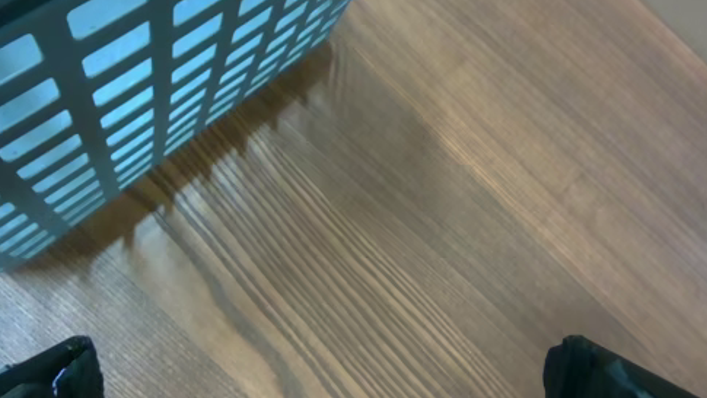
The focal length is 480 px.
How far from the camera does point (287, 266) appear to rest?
36.4 cm

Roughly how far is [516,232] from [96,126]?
1.184 feet

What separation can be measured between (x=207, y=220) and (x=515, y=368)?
278mm

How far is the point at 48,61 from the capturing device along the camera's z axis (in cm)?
13.4

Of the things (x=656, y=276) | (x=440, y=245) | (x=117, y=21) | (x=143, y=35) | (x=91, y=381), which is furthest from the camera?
(x=656, y=276)

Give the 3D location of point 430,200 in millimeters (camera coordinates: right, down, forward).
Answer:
(67, 1, 422)

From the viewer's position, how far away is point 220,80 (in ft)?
0.897

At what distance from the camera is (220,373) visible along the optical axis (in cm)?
32.6

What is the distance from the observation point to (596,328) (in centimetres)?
43.7

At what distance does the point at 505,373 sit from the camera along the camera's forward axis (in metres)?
0.394

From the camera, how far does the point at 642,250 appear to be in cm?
48.3

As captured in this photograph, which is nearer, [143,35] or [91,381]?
[91,381]

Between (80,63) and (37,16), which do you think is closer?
(37,16)

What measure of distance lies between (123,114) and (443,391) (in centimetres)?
30.5

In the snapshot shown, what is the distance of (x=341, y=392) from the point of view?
0.348m

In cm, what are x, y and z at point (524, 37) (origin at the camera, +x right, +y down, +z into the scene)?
(18.6, -17.7, 52.3)

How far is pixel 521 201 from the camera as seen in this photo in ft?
1.488

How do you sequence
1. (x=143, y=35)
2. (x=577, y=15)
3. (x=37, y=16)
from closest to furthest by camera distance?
1. (x=37, y=16)
2. (x=143, y=35)
3. (x=577, y=15)

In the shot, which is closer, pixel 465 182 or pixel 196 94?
pixel 196 94

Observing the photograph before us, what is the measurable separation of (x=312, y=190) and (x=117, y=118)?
19.7 centimetres

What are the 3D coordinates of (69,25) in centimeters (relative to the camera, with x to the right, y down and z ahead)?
(-7.9, -4.8, 12.7)

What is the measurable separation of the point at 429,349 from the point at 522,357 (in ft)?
0.284

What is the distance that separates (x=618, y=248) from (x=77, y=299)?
47.5 centimetres
